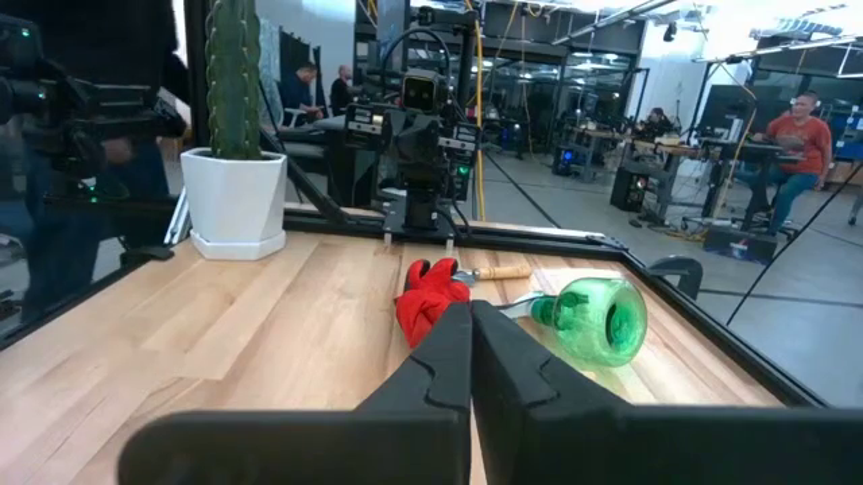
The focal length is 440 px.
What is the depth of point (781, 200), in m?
4.102
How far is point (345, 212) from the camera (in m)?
0.863
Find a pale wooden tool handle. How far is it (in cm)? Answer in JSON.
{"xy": [517, 271], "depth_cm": 66.3}
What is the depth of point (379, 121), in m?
0.589
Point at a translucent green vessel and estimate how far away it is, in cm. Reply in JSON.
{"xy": [595, 315], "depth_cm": 42.1}
